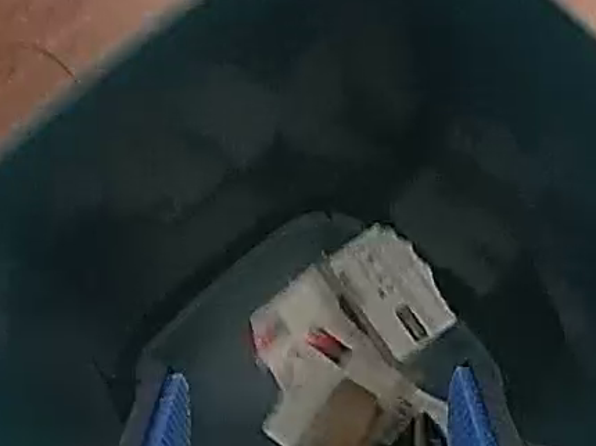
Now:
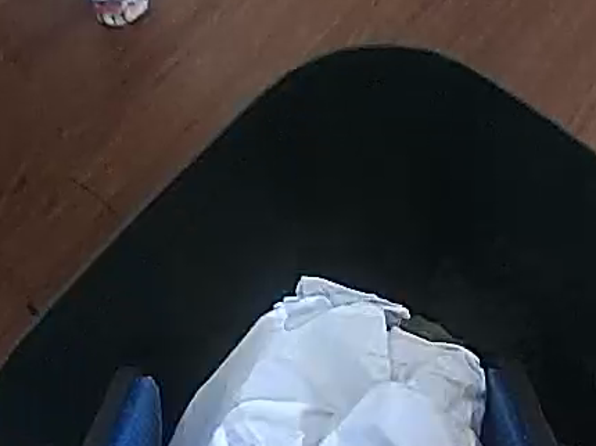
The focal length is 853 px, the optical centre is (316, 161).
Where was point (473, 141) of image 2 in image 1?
[480, 31]
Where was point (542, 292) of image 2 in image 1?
[523, 209]
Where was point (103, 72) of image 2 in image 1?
out of view
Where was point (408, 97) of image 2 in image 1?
out of view
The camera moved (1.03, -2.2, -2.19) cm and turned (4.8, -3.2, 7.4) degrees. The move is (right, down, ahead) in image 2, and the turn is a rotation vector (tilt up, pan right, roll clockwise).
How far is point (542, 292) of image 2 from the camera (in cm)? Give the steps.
Same point in image 1: (523, 209)
Lens distortion: too large to triangulate
Estimated depth ~ 36.9 cm
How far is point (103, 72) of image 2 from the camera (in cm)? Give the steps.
Same point in image 1: out of view, so can't triangulate
Estimated depth ~ 65.5 cm
